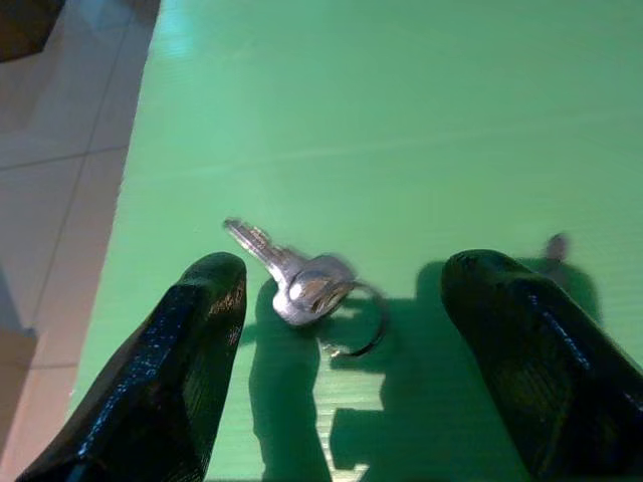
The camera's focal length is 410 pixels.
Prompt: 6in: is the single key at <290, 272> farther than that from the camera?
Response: Nope.

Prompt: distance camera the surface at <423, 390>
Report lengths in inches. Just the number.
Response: 4.2

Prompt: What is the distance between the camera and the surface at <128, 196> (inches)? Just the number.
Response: 6.2

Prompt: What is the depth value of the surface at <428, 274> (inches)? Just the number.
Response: 4.7

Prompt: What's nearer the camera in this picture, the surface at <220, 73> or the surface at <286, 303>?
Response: surface at <286, 303>

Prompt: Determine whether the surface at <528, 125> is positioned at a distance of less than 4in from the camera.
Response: Nope.

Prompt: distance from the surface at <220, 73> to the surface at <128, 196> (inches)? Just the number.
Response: 2.8

